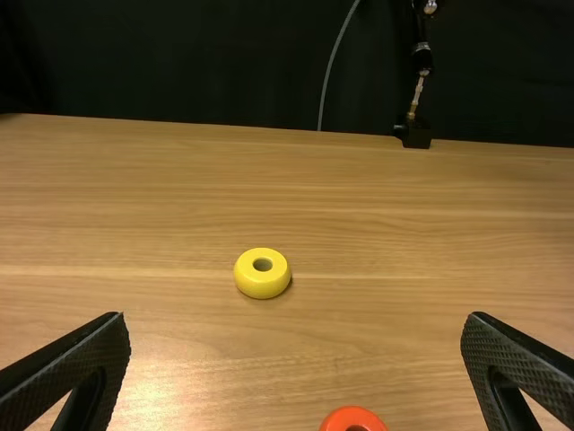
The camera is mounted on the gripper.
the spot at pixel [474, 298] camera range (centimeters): 31.3
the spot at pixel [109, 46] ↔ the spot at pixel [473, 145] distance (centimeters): 65.5
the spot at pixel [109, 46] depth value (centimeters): 58.7
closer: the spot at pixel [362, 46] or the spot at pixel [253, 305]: spot at pixel [253, 305]
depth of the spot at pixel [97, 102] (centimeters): 63.4
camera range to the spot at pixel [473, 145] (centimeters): 62.6
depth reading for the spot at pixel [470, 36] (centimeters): 63.9
